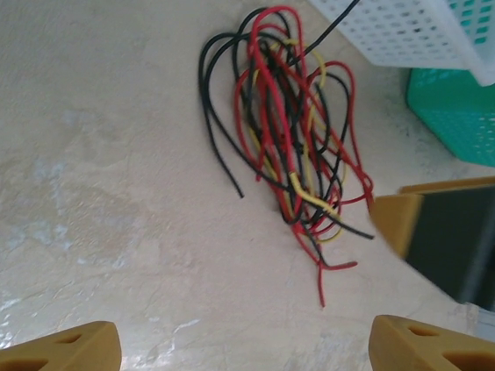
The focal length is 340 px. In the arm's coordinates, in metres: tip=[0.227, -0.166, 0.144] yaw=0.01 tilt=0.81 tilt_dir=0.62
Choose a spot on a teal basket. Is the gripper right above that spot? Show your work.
Teal basket: pixel (477, 120)
Going straight down, the gripper lands at: (92, 263)
Offset right in the image ≈ 0.354 m
Offset up in the image ≈ 0.119 m
Image right, in the arm's axes = (cos(yaw), sin(yaw)) = (cos(0.01), sin(0.01)) = (1.000, 0.010)
Image up, in the arm's axes = (-sin(yaw), cos(yaw)) = (-0.010, 1.000)
Move = offset right * image right + offset up * image up = 0.354 * (1.000, 0.010) + 0.119 * (-0.010, 1.000) = (0.353, 0.123) m
Goal = tip + move = (0.227, -0.166) + (0.353, 0.123) = (0.580, -0.043) m
Length of the move = sqrt(0.353^2 + 0.123^2) = 0.374 m
Lined up (within 0.02 m)? 0.374 >= 0.02, so no
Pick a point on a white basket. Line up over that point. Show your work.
White basket: pixel (438, 44)
Going straight down, the gripper lands at: (92, 263)
Offset right in the image ≈ 0.232 m
Offset up in the image ≈ 0.159 m
Image right, in the arm's axes = (cos(yaw), sin(yaw)) = (cos(0.01), sin(0.01)) = (1.000, 0.010)
Image up, in the arm's axes = (-sin(yaw), cos(yaw)) = (-0.010, 1.000)
Move = offset right * image right + offset up * image up = 0.232 * (1.000, 0.010) + 0.159 * (-0.010, 1.000) = (0.230, 0.161) m
Goal = tip + move = (0.227, -0.166) + (0.230, 0.161) = (0.457, -0.005) m
Length of the move = sqrt(0.230^2 + 0.161^2) = 0.281 m
Lined up before the move (within 0.02 m)? 0.281 >= 0.02, so no
